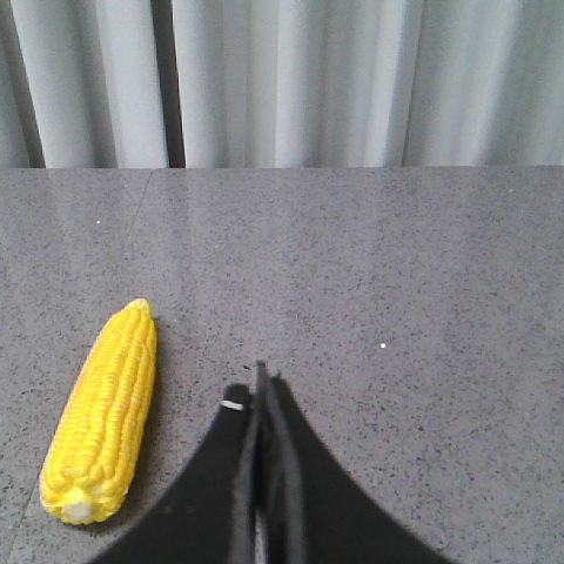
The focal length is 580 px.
### Say the move that gets the fingers lined up with the corn at (89,464).
A) left: 8.6 cm; up: 12.9 cm
B) right: 8.6 cm; down: 12.9 cm
C) right: 8.6 cm; up: 12.9 cm
D) left: 8.6 cm; down: 12.9 cm
D

### How far does the arm still need to advance before the fingertips are even with the corn at (89,464)?
A) 1.9 cm
B) 14.6 cm
C) 7.4 cm
D) 3.7 cm
B

